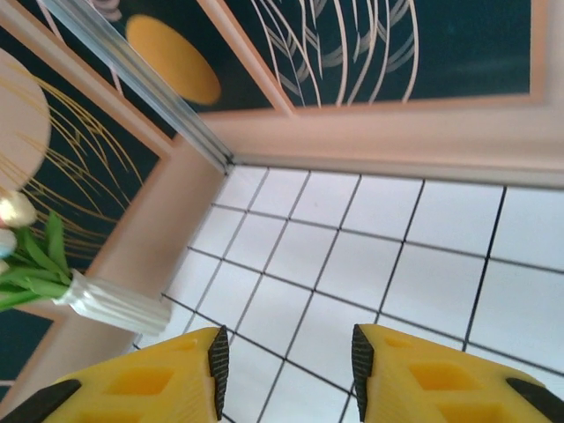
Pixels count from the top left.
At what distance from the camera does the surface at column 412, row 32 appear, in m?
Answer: 0.349 meters.
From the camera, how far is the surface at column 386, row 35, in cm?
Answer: 36.7 centimeters.
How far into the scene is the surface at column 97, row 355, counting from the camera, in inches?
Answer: 25.9 inches.
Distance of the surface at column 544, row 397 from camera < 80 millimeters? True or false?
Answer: True.
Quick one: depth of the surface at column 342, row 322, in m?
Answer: 0.451 meters.
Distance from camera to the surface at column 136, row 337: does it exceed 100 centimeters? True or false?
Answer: False.
